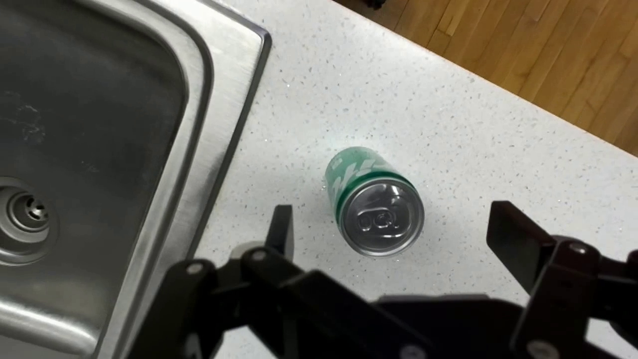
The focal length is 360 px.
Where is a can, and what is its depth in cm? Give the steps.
Location: (375, 200)
Edge pixels: (335, 219), (409, 182)
Span in the image = √((409 − 335)² + (219 − 182)²) = 83 px
True span ≈ 5.1 cm
Distance = focal length × true span / span in the image = 360 × 5.1 / 83 = 22.1 cm
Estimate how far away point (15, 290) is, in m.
0.469
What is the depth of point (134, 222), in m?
0.450
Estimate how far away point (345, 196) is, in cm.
22.8
